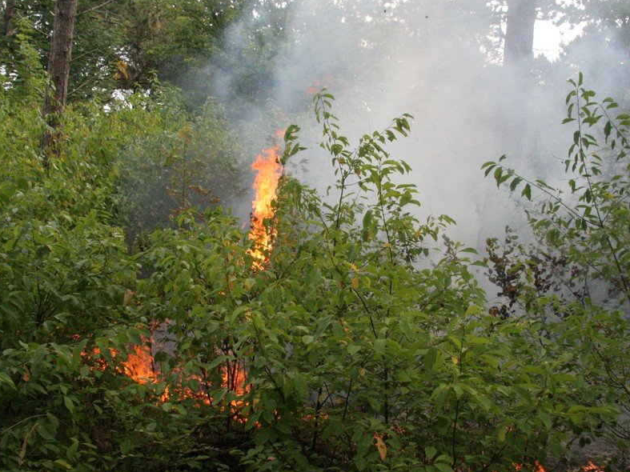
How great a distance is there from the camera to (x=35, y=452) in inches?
135

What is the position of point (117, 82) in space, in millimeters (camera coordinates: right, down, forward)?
(-6575, -5119, 22599)

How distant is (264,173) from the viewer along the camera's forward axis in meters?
9.53

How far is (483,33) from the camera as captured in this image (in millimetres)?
17174

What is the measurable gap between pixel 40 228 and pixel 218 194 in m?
6.42

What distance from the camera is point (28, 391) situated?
11.0ft

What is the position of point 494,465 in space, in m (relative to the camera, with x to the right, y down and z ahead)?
(0.84, 1.07, 3.09)

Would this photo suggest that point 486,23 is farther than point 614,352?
Yes

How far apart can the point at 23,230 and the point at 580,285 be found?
9.04 metres

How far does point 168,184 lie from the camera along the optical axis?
9.15 meters

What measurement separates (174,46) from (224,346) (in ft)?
56.8

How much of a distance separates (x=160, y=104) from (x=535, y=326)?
491 inches

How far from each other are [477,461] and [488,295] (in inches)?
374

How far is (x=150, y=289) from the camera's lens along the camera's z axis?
383 cm

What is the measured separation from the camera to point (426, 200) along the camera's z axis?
1478 centimetres

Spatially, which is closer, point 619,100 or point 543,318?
point 543,318

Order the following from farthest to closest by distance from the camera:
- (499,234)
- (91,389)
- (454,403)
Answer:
(499,234)
(91,389)
(454,403)

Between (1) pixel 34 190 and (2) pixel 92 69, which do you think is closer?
(1) pixel 34 190

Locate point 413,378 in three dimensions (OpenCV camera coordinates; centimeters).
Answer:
(44, 64, 299)

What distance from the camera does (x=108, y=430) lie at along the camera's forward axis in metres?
4.18

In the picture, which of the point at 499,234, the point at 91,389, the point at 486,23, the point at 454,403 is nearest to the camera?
the point at 454,403

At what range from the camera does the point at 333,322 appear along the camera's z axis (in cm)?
289

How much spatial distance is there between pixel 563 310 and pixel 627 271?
46 cm
